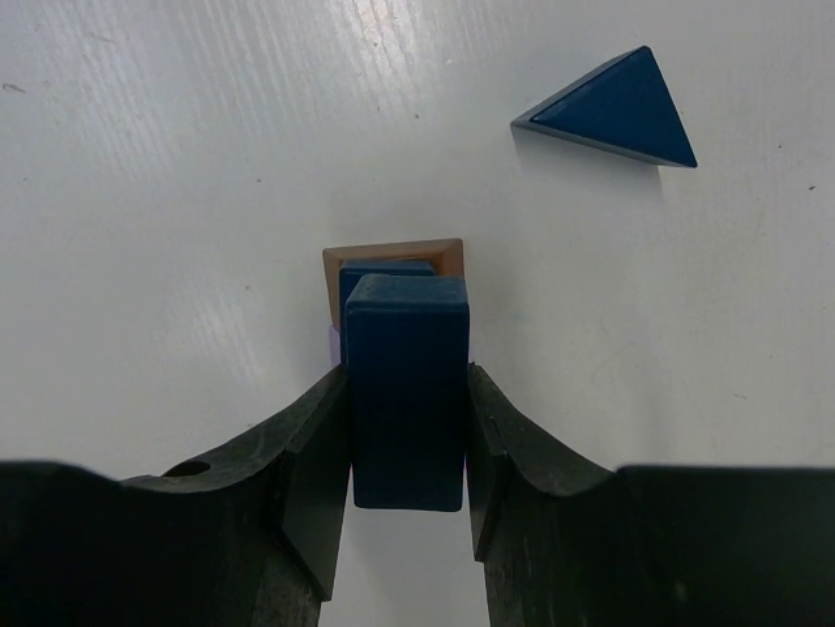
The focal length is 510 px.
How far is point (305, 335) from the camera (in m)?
0.203
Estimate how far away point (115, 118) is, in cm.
17.4
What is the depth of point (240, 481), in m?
0.064
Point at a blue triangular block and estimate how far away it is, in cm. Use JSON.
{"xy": [619, 110], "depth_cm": 15.3}
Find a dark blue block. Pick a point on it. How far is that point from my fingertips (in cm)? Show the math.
Where the fingertips would meet: pixel (408, 375), depth ≈ 14.9 cm
Dark blue block: pixel (407, 329), depth ≈ 12.3 cm
Forward = object depth - fingertip depth = 12.3 - 14.9 = -2.6 cm
Right of the fingertips ≈ 0.1 cm
Down from the fingertips ≈ -1.4 cm
Total distance = √(forward² + right² + down²) = √((-2.6)² + 0.1² + (-1.4)²) = 3.0 cm
